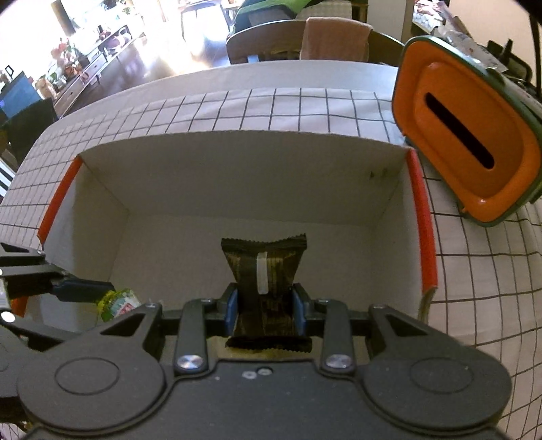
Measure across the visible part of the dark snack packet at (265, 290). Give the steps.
Real span ≈ 5.5 cm
Opposite edges: (263, 242), (269, 348)
Span in pixels = √((269 - 263)² + (348 - 242)²) = 106 px
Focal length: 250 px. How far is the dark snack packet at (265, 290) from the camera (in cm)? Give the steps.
Depth = focal length · real span / span in pixels = 250 · 5.5 / 106 = 13.0 cm
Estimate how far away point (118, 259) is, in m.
0.241
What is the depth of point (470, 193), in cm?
18.4
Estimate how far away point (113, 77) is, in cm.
229.2
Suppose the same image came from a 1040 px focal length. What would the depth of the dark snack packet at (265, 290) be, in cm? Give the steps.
Depth = focal length · real span / span in pixels = 1040 · 5.5 / 106 = 54.0 cm
